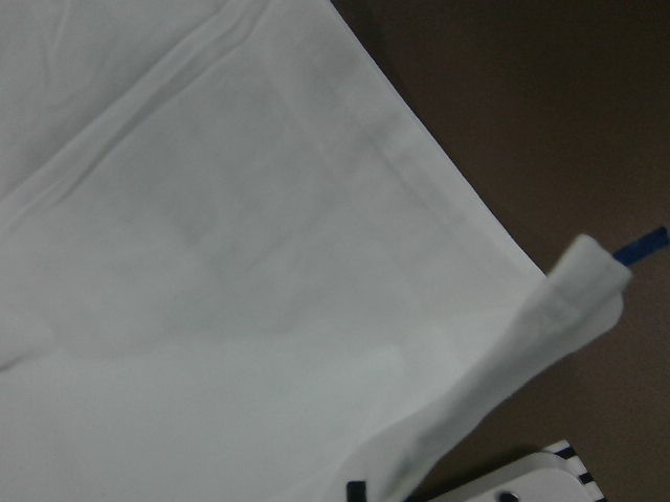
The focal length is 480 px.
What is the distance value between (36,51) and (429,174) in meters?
0.24

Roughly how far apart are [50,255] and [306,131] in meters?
0.19

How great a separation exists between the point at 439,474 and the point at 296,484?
9.1 cm

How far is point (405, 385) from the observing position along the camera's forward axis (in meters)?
0.28

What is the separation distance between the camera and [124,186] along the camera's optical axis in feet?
0.95

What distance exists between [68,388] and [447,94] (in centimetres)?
30.6

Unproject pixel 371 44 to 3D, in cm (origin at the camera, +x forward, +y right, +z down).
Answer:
(25.2, 1.8, -10.7)

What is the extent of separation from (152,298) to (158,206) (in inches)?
2.26

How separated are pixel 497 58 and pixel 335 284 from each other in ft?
0.48

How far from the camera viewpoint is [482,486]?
29.7 cm

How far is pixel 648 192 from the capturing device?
0.25 meters

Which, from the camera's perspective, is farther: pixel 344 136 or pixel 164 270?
pixel 164 270

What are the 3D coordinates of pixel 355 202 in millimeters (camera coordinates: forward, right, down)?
(268, 11, -26)

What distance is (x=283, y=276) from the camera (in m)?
0.28

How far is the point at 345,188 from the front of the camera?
0.876ft

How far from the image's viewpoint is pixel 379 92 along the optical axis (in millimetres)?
253

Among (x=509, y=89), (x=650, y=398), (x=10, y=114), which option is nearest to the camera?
(x=509, y=89)

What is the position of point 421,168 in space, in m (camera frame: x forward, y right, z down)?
(0.258, 0.045, -0.043)

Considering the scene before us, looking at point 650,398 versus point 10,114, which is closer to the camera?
point 650,398

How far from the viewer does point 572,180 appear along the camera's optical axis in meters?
0.25

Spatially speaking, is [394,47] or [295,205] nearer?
[394,47]

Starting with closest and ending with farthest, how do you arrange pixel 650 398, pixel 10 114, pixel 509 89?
pixel 509 89
pixel 650 398
pixel 10 114

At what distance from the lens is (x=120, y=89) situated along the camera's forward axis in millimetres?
277
